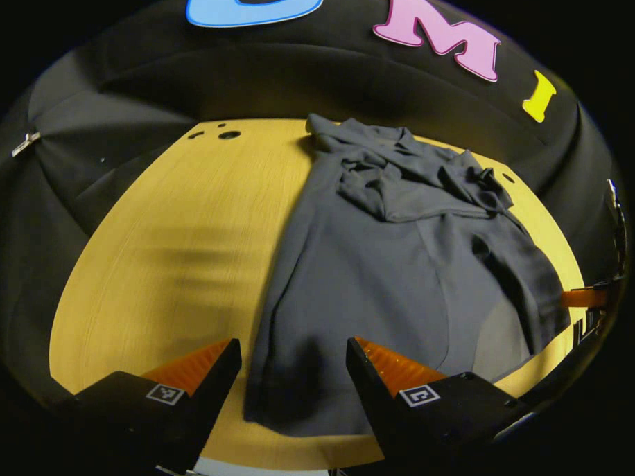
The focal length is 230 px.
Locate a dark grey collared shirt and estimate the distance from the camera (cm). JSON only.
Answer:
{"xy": [386, 267], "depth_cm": 22.9}

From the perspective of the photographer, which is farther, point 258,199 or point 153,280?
point 258,199

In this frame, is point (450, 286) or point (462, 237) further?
point (462, 237)

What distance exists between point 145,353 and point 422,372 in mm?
221

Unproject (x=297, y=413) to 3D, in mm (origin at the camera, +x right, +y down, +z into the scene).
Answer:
(-11, 156, 121)

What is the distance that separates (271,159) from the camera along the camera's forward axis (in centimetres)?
36.3

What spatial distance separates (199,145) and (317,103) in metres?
0.30

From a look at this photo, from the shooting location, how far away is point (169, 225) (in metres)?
0.24

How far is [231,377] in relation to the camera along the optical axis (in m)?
0.10

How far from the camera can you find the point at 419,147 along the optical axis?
46.7 centimetres

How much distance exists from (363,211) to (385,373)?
0.23 m

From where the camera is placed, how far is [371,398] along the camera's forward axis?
8.2cm

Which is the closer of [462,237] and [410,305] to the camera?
[410,305]

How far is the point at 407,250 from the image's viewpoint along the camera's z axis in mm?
249

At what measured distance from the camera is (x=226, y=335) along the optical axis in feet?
0.53

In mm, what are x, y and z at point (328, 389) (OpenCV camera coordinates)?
(12, 138, 139)

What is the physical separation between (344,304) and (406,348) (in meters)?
0.08

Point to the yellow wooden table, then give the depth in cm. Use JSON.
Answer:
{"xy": [170, 253], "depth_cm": 21.0}

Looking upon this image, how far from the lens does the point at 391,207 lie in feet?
0.94
